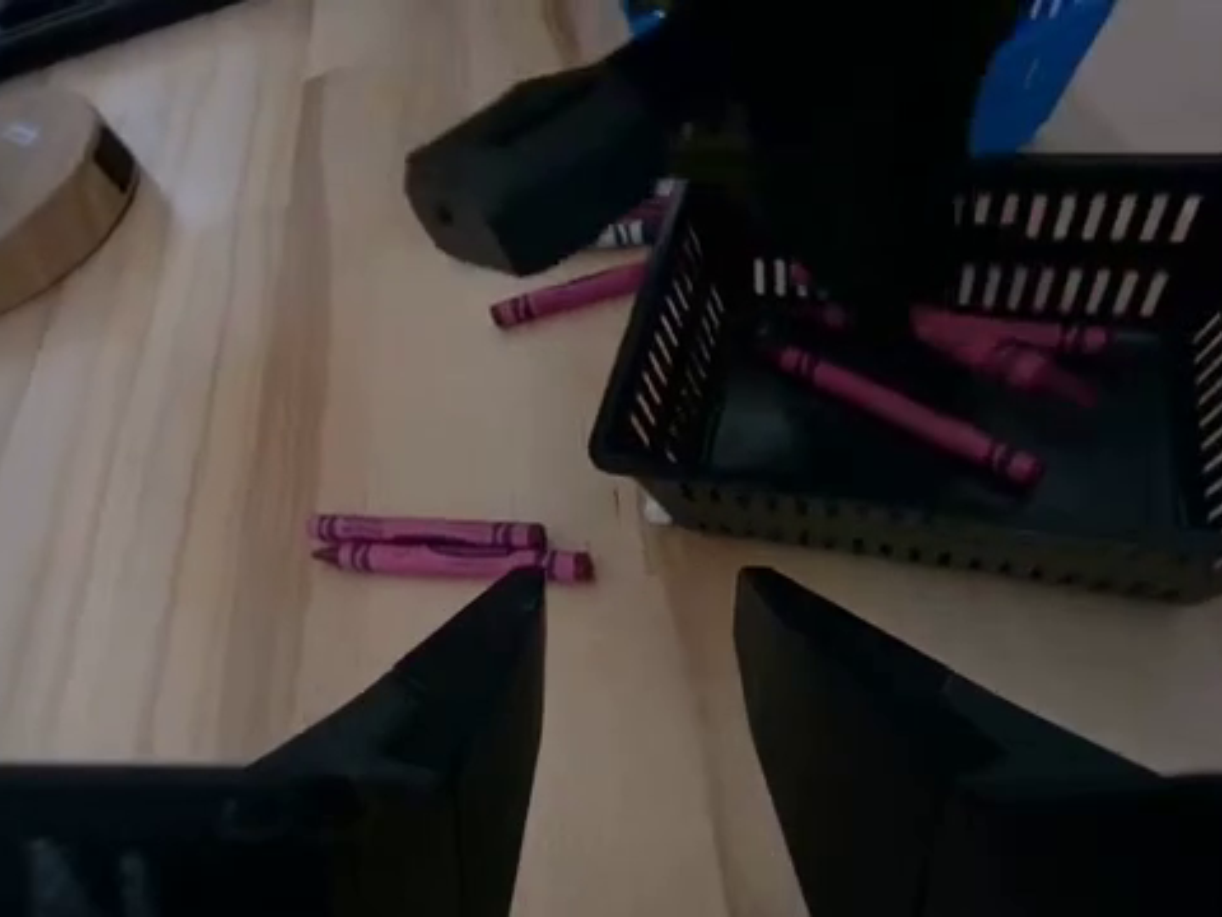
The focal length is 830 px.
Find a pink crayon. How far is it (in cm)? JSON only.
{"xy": [950, 434], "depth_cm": 23.2}
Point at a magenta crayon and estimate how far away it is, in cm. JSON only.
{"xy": [456, 561], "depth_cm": 25.1}
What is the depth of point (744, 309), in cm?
27.7
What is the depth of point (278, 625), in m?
0.258
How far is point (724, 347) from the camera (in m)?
0.271
